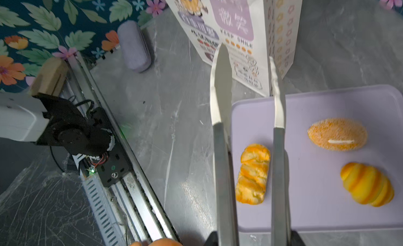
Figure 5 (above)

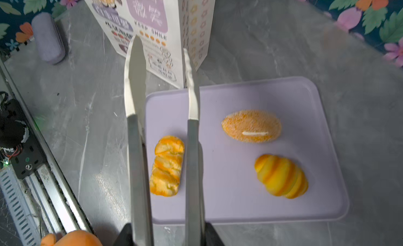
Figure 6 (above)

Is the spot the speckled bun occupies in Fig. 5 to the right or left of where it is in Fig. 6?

right

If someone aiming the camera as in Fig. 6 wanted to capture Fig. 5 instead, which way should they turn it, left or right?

left

